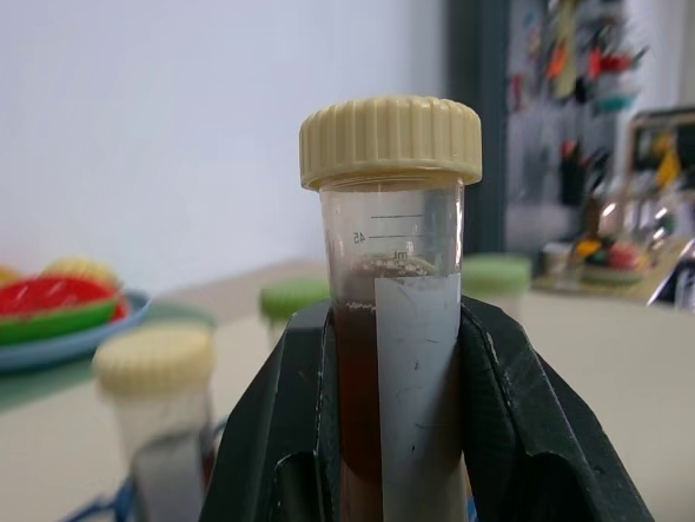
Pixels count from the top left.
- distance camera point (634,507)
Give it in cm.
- 5.2 cm
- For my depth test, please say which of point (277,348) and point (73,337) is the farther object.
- point (73,337)
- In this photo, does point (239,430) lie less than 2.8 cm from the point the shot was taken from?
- no
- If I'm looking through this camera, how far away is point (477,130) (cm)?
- 8.1 cm
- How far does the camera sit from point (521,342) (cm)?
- 7.2 cm
